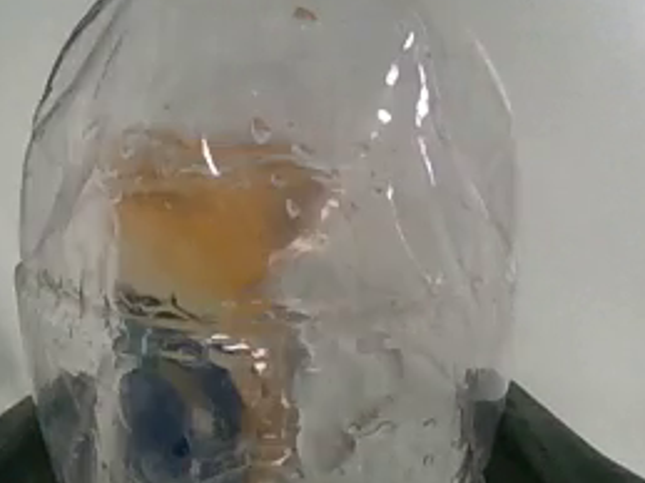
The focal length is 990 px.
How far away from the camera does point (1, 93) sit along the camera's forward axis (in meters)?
0.349

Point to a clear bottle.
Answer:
(262,160)

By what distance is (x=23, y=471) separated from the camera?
10.7cm

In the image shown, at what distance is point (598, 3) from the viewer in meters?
0.288

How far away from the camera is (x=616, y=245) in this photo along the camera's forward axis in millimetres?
290

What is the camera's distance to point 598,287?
292 mm

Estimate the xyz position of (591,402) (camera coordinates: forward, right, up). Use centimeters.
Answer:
(29.5, 8.1, -4.8)

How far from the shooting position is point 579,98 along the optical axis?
291 millimetres

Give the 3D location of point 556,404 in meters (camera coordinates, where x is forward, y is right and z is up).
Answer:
(0.298, 0.071, -0.050)

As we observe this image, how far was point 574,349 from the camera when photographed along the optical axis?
0.296m

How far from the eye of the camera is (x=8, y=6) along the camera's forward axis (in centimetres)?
34.5
